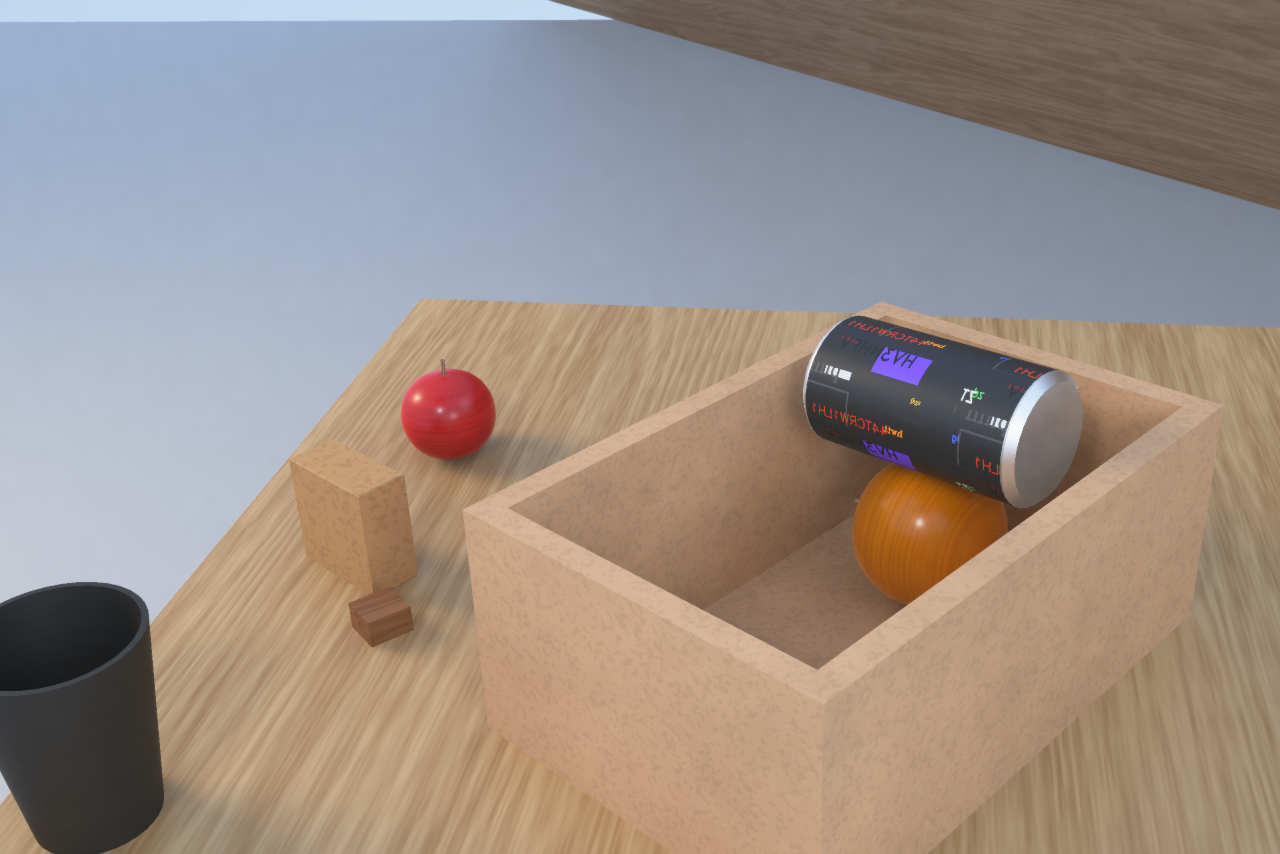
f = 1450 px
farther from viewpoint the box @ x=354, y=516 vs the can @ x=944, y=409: box
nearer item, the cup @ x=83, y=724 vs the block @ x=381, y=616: cup
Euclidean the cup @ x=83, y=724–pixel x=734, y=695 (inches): 10.4
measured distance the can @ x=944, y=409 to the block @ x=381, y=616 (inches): 11.9
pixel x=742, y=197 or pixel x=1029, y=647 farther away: pixel x=742, y=197
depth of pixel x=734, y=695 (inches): 21.1
